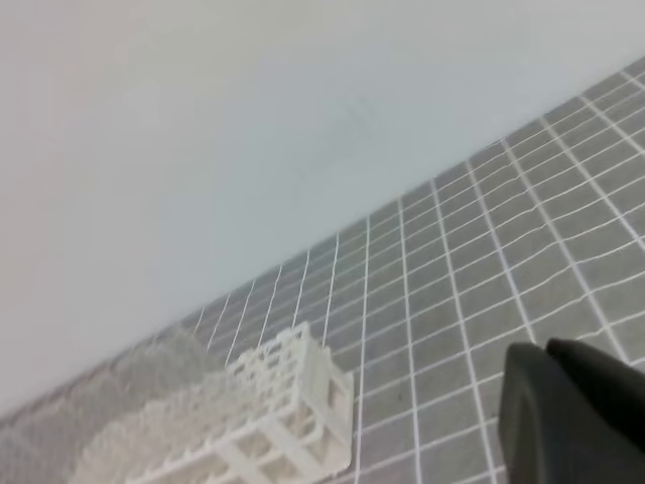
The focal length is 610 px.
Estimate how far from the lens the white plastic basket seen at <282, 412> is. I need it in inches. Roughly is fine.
16 inches

